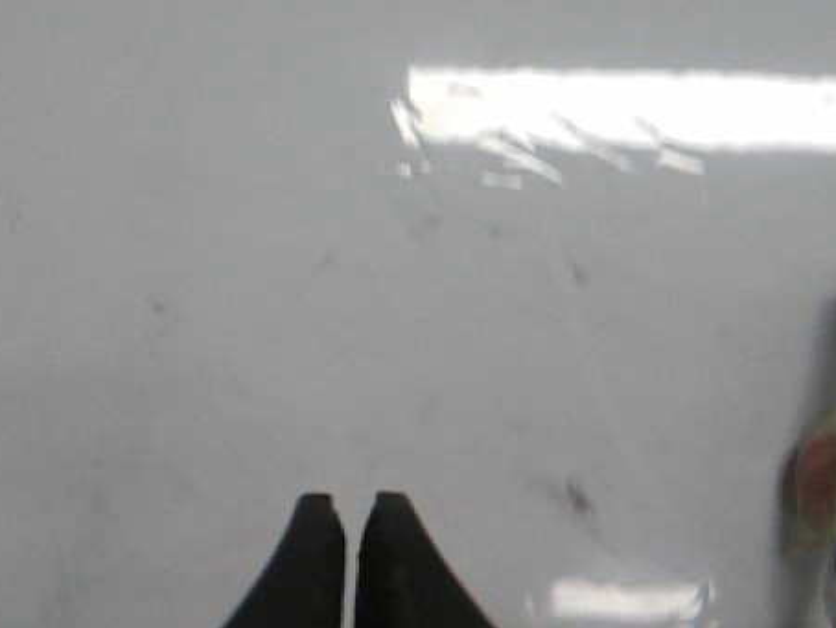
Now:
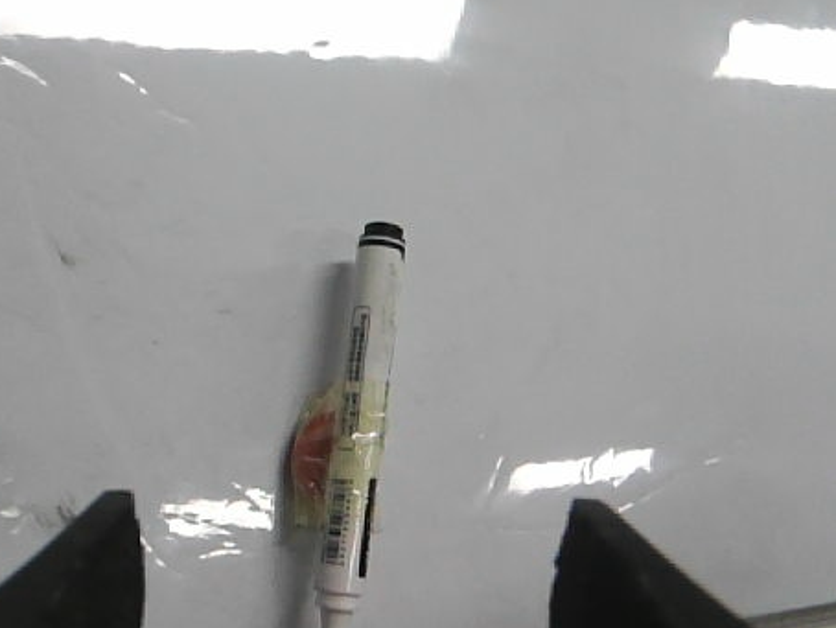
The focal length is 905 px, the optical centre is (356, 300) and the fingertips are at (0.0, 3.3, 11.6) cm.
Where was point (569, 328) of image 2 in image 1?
out of view
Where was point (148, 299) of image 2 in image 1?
[651, 313]
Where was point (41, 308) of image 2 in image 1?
[557, 315]
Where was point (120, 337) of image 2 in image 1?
[625, 345]
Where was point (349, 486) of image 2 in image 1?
out of view
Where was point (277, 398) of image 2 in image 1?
[777, 417]
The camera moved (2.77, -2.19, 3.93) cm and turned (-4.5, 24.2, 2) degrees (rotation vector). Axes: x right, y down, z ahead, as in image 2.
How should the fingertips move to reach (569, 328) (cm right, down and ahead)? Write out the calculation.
In image 1: out of view, so can't triangulate
Depth by eye ≈ 33.7 cm
Right of the camera = (x - centre x) × depth / focal length = (569 - 356) × 33.7 / 905 = 7.9 cm
Down from the camera = (y - centre y) × depth / focal length = (328 - 300) × 33.7 / 905 = 1.0 cm
From the fingertips = (right, down, depth) - fingertips = (7.9, 1.0, 33.7) - (0.0, 3.3, 11.6) = (7.9, -2.3, 22.1) cm
Between the fingers? no
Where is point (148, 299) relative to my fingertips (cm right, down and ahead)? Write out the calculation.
In image 1: (651, 313)
Lens distortion: small
With the camera's turn undone = (651, 313) rotated by (4.5, -24.2, -2) degrees = (258, 238)
Disparity in x = 258 - 148 = 110 px
Pixels from centre = 258 - 356 = -98 px
Depth = (focal length × move right - pixels from centre × move ahead) / disparity = (905 × 2.77 - (-98) × 3.93) / 110 = (2506.85 - (-385.14)) / 110 = 2891.99 / 110 = 26.3 cm
Right of the camera = (x - centre x) × depth / focal length = (148 - 356) × 26.3 / 905 = -6.0 cm
Down from the camera = (y - centre y) × depth / focal length = (299 - 300) × 26.3 / 905 = 0.0 cm
From the fingertips = (right, down, depth) - fingertips = (-6.0, 0.0, 26.3) - (0.0, 3.3, 11.6) = (-6.0, -3.3, 14.7) cm
Between the fingers? no
